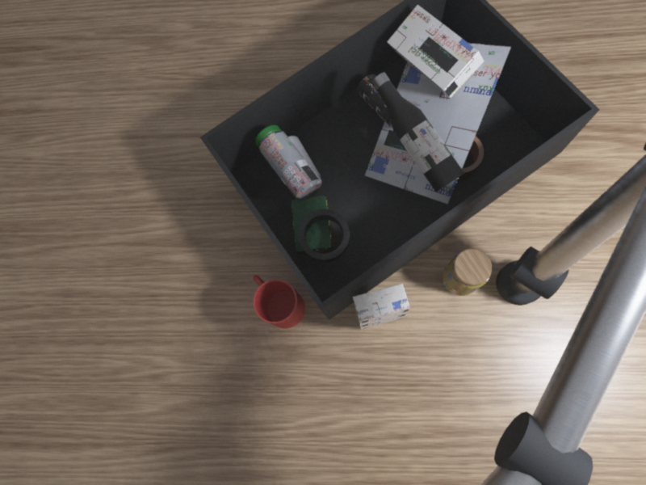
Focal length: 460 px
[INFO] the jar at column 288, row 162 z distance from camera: 0.880 m.
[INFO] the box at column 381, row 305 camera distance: 0.761 m.
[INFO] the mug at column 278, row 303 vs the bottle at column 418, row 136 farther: The mug.
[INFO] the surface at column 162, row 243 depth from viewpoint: 1.005 m.
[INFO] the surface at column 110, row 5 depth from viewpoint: 1.189 m.
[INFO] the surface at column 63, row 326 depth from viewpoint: 0.978 m.
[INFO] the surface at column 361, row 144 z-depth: 1.018 m.
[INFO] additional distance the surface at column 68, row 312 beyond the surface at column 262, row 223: 0.171 m.
